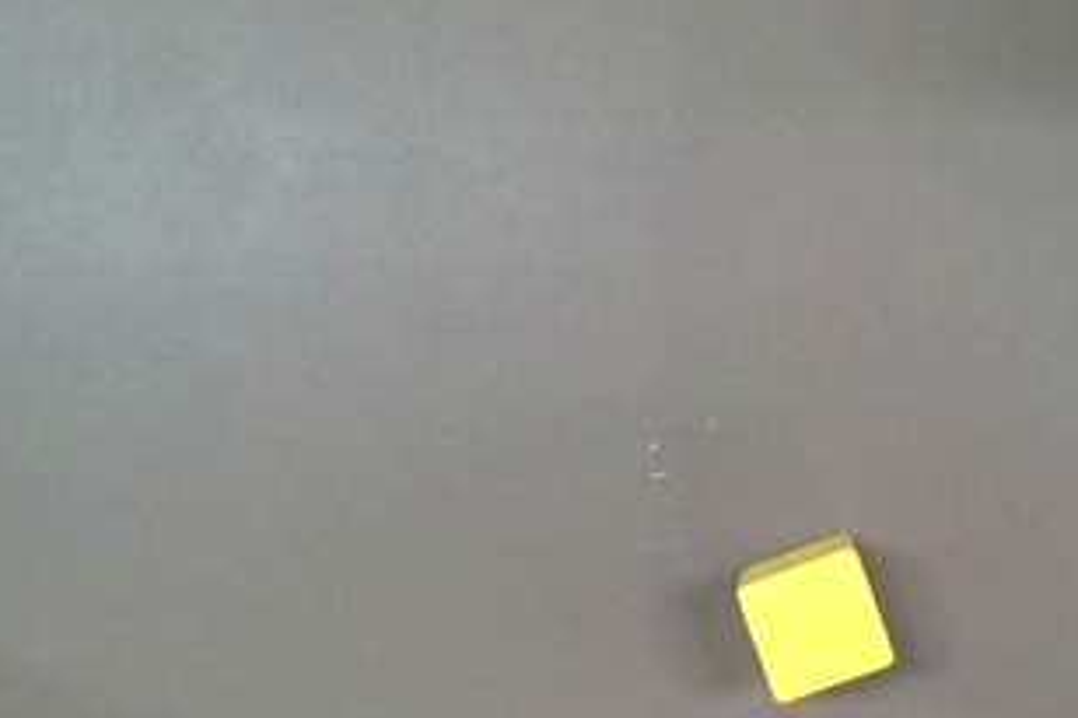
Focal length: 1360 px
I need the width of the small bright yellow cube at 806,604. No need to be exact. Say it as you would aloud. Five centimetres
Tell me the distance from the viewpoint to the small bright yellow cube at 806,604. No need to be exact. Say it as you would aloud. Fifty-three centimetres
